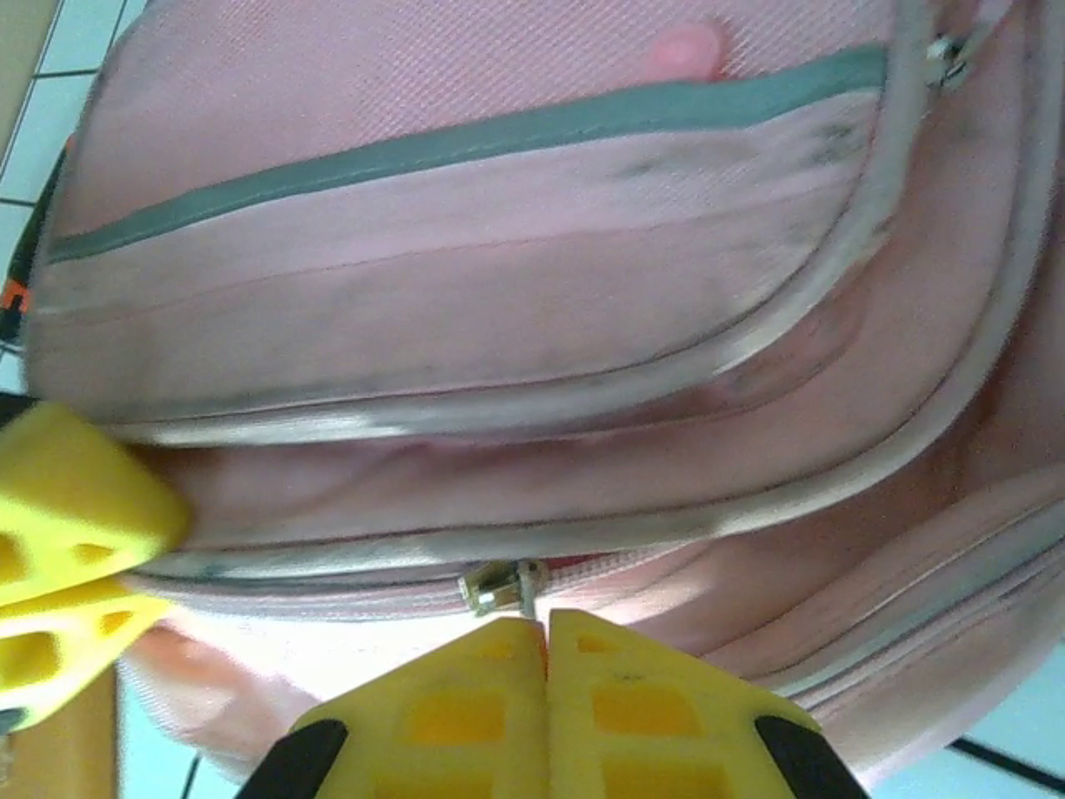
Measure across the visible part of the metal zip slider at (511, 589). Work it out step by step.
Real span ≈ 1.3 cm
Edge pixels: (461, 589), (541, 589)
Span in pixels = 541 − 461 = 80 px
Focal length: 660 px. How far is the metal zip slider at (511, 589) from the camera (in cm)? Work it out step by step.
Distance from the camera = focal length × real span / span in pixels = 660 × 1.3 / 80 = 10.7 cm
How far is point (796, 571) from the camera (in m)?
0.13
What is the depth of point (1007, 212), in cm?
12.1
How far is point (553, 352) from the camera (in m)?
0.11
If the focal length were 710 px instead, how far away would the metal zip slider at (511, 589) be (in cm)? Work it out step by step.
Distance from the camera = focal length × real span / span in pixels = 710 × 1.3 / 80 = 11.5 cm
